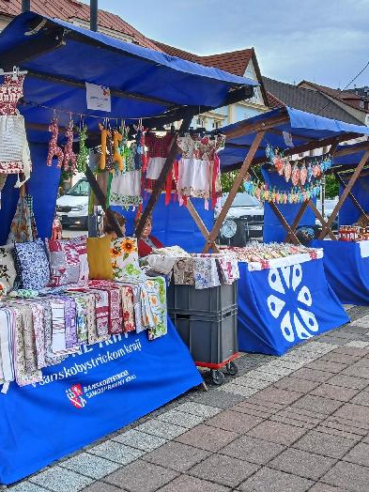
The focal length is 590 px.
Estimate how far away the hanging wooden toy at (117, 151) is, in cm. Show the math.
Endpoints: (116, 130), (119, 170)
True size: about 37.1 cm
Apparent size = sqrt((119 - 116)^2 + (170 - 130)^2) = 40 px
Distance = focal length * true size / apparent size = 590 * 37.1 / 40 = 547.2 cm
